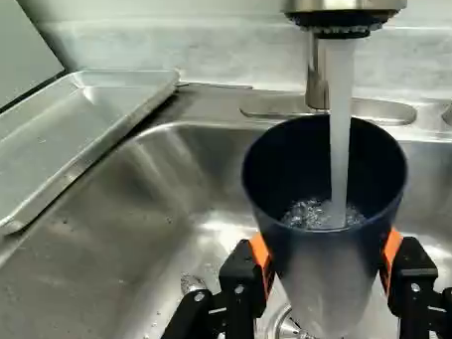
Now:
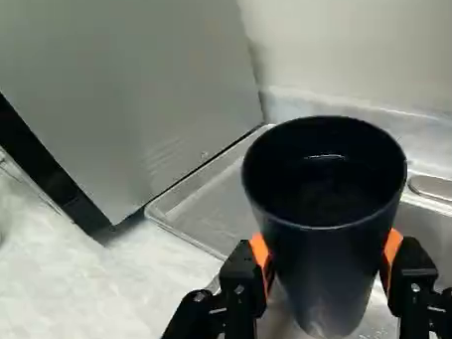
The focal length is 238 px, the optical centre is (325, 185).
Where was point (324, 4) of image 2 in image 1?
out of view
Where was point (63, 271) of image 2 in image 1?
out of view
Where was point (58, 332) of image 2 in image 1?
out of view
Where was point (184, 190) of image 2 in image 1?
out of view
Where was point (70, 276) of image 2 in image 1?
out of view
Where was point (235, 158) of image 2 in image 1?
[20, 120]
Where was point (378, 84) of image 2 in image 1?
out of view
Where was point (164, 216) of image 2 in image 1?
out of view
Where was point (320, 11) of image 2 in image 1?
out of view
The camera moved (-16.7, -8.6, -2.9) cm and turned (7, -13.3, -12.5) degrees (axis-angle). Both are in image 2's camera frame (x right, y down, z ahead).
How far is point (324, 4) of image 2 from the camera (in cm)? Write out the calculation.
In image 1: out of view, so can't triangulate
Depth by eye ≈ 41.4 cm
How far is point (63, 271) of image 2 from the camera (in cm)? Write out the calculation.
In image 1: out of view, so can't triangulate
Depth by eye ≈ 30.6 cm
